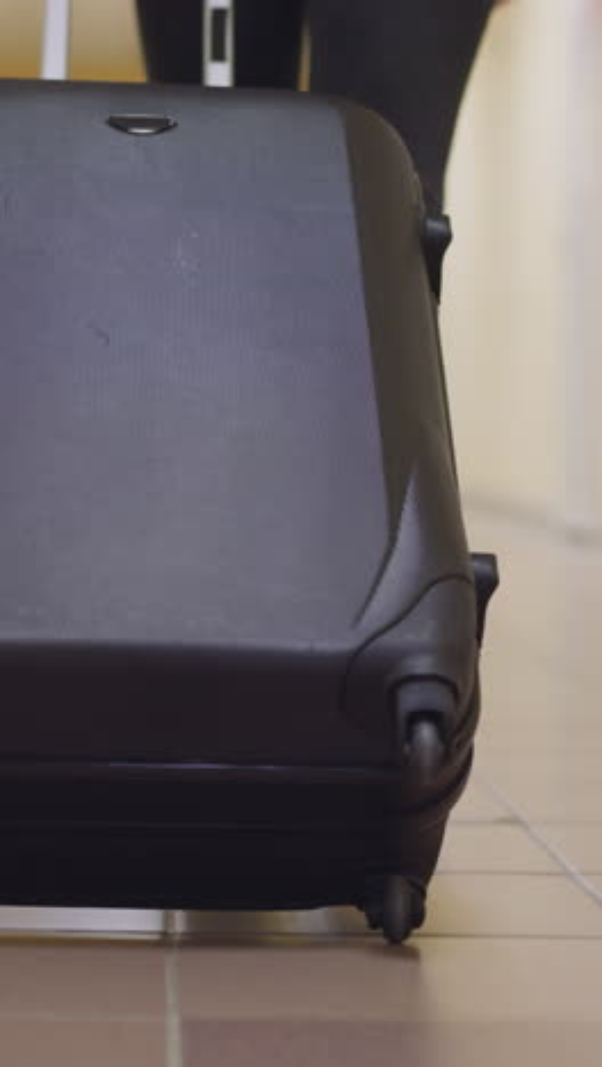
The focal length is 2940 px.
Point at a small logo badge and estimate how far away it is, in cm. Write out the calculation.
Location: (142, 124)
Opposite edges: (108, 121), (176, 124)
Size in the image = √((176 − 108)² + (124 − 121)²) = 68 px
Physical size ≈ 5.0 cm
Depth = focal length × physical size / size in the image = 2940 × 5.0 / 68 = 216.2 cm
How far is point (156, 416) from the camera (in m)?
2.026
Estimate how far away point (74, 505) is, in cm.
198.6
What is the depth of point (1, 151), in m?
2.131
